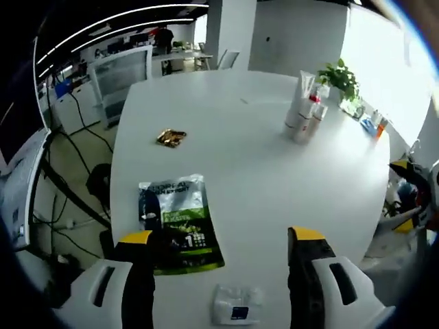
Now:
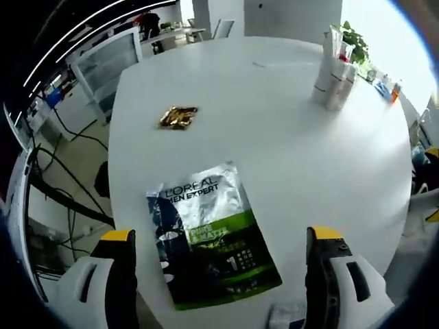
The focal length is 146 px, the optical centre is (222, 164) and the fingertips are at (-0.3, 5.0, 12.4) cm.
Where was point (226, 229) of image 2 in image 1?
[188, 216]
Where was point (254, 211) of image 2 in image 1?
[210, 208]
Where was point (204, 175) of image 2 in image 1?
[181, 180]
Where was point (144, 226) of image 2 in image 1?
[133, 206]
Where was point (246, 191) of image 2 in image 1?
[206, 194]
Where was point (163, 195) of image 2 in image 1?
[151, 188]
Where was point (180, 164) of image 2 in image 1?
[166, 170]
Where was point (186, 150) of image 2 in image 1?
[172, 162]
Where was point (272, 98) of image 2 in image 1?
[246, 131]
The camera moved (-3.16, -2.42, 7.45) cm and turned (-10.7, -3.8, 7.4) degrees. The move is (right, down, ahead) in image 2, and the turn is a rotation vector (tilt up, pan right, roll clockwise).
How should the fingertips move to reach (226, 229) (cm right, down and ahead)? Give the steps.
In image 1: (188, 216)
Lens distortion: small
Corrected for the turn = (188, 216) rotated by (10.7, 3.8, -7.4) degrees = (204, 190)
Disparity in y = 190 - 229 = -39 px
Pixels from centre = 190 - 164 = 26 px
Depth = (focal length * move down - pixels from centre * move ahead) / disparity = (146 * (-2.42) - 26 * 7.45) / (-39) = (-353.32 - 193.7) / (-39) = -547.02 / (-39) = 14.0 cm
Right of the camera ~ 0.4 cm
Down from the camera ~ 6.8 cm
From the fingertips = (right, down, depth) - fingertips = (0.4, 6.8, 14.0) - (-0.3, 5.0, 12.4) = (0.7, 1.8, 1.6) cm
Would closing now pinch that exact spot? no
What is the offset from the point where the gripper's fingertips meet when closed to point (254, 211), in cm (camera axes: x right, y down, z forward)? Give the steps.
In image 1: (210, 208)
Lens distortion: small
Corrected for the turn = (210, 208) rotated by (10.7, 3.8, -7.4) degrees = (224, 180)
Disparity in y = 180 - 211 = -31 px
Pixels from centre = 180 - 164 = 16 px
Depth = (focal length * move down - pixels from centre * move ahead) / disparity = (146 * (-2.42) - 16 * 7.45) / (-31) = (-353.32 - 119.2) / (-31) = -472.52 / (-31) = 15.2 cm
Right of the camera ~ 3.6 cm
Down from the camera ~ 5.2 cm
From the fingertips = (right, down, depth) - fingertips = (3.6, 5.2, 15.2) - (-0.3, 5.0, 12.4) = (3.9, 0.2, 2.8) cm
Would closing now pinch that exact spot? no
